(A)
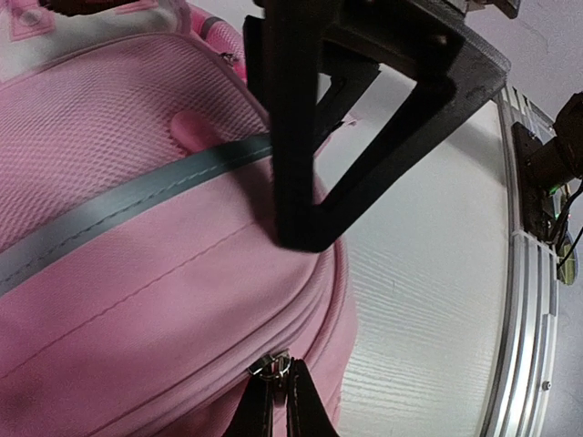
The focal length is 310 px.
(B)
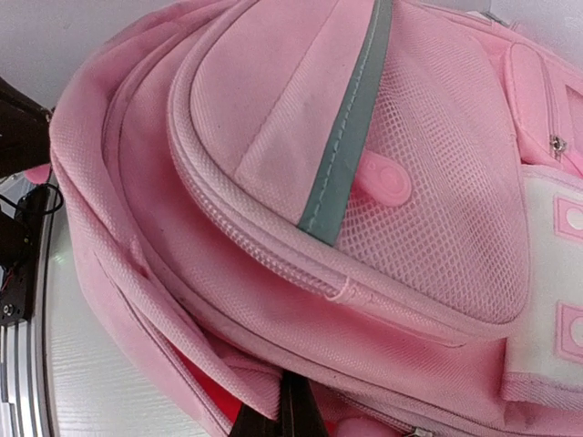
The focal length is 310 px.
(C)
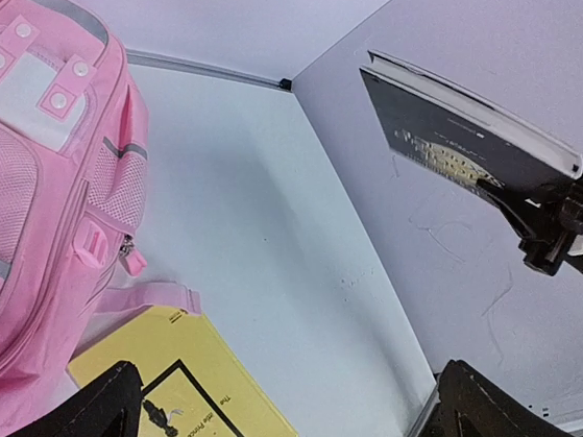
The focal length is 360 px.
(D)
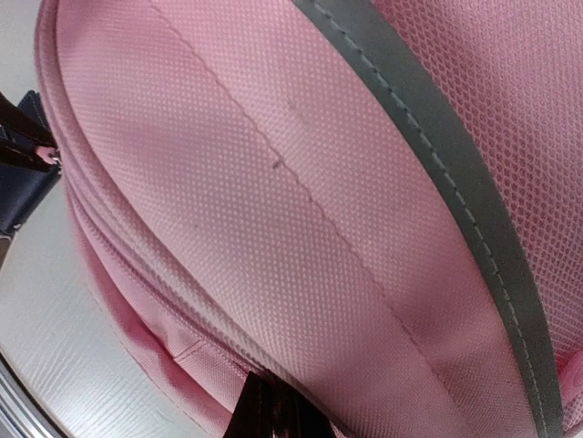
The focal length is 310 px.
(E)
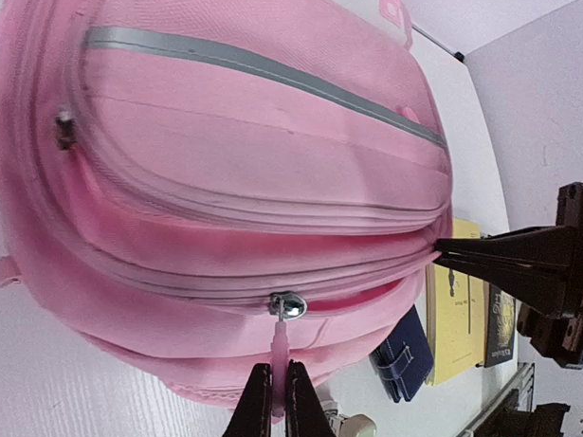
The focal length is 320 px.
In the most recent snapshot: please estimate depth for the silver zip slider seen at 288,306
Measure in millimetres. 107 millimeters
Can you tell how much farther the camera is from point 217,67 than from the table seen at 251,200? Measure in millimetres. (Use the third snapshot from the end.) 107 millimeters
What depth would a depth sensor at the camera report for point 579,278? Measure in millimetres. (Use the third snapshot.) 493 millimeters
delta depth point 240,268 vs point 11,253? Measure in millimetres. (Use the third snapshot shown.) 266 millimeters
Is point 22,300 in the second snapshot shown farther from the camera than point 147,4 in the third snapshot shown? No
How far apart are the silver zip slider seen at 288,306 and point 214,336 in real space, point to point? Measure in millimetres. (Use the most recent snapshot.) 28 millimeters
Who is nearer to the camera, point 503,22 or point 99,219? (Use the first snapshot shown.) Point 99,219
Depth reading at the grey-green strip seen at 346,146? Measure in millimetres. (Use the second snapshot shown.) 94 millimeters
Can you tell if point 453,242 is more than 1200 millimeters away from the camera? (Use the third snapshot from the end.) No
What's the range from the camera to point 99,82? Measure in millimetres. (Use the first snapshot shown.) 84 millimeters
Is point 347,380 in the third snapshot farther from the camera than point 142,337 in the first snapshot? Yes
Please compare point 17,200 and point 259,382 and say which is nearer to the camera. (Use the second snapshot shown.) Point 259,382
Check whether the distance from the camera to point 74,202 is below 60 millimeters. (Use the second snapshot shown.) No
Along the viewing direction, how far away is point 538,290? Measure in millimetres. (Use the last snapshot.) 125 millimeters
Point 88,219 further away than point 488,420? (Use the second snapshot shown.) No
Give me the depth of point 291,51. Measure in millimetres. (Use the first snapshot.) 61 millimeters
